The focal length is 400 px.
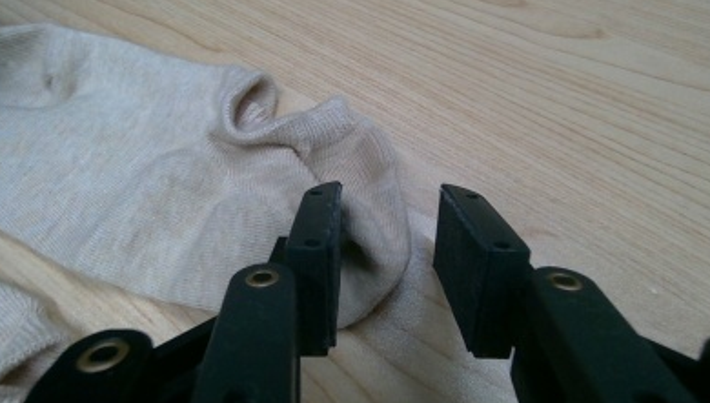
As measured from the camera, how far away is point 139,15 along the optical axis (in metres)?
0.168

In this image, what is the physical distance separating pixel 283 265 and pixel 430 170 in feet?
0.228

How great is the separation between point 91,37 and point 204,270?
0.111 m

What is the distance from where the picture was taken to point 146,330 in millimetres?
99

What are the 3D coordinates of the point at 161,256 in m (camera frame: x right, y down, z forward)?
(-0.047, 0.013, 0.097)

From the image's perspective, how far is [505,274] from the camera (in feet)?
0.226

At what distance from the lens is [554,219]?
0.378ft

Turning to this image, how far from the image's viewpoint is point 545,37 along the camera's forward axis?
15.4cm

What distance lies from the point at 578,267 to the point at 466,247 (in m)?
0.051

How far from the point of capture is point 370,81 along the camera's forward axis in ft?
0.475

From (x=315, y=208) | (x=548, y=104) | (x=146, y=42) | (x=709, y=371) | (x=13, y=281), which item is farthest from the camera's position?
(x=146, y=42)

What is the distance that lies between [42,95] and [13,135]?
0.017 m

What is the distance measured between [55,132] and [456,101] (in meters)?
0.138

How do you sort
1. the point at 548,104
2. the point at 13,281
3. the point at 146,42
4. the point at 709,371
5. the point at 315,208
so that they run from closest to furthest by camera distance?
1. the point at 709,371
2. the point at 315,208
3. the point at 13,281
4. the point at 548,104
5. the point at 146,42

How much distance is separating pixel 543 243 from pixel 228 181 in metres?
0.089

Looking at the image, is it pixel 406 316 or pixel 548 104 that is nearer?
pixel 406 316

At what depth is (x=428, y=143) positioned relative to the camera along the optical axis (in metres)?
0.130

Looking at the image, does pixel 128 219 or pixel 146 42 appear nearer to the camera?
pixel 128 219

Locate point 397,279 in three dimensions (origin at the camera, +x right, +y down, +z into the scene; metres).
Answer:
(0.010, 0.019, 0.094)

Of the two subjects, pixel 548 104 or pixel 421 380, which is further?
pixel 548 104

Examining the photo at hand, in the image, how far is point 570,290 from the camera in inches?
2.52

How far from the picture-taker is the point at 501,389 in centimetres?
9.3

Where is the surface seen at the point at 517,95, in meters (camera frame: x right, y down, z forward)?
(0.058, -0.037, 0.140)
